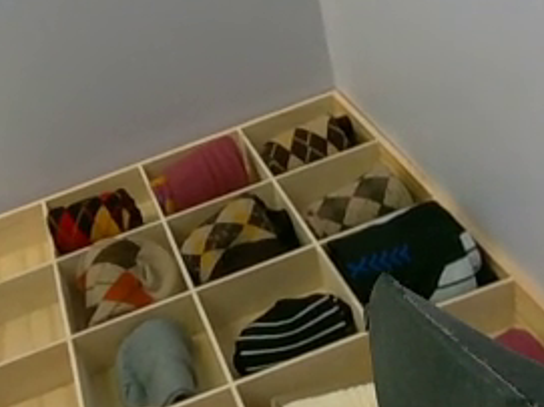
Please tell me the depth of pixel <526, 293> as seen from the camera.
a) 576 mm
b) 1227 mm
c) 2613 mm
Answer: a)
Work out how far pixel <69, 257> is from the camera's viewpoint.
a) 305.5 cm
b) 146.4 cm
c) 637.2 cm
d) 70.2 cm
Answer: d)
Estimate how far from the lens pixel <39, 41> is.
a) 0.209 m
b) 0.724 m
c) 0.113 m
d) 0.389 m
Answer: b)
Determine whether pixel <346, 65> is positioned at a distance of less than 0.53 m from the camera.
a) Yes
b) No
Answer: b)
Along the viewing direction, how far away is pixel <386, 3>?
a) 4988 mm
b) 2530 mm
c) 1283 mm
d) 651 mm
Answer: d)
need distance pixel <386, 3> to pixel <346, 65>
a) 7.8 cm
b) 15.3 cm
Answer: b)
